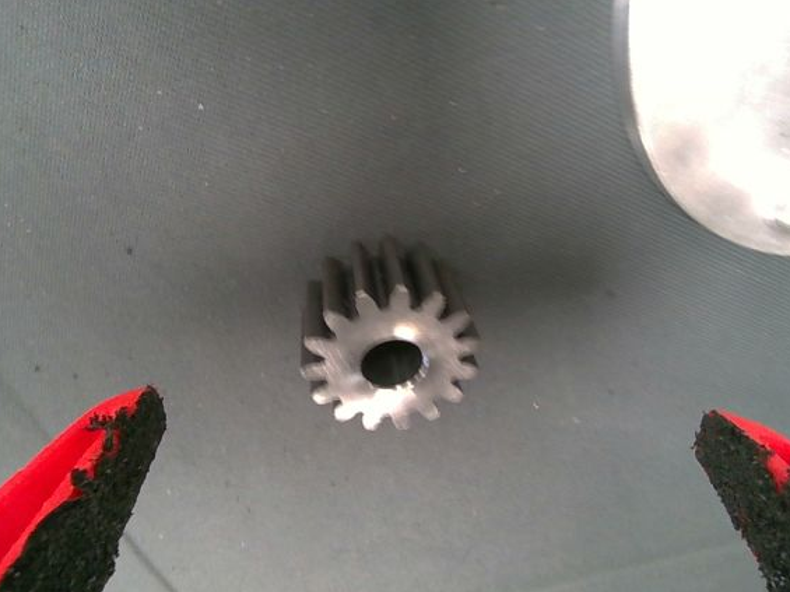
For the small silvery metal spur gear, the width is 0.039m.
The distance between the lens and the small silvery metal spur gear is 0.122m.
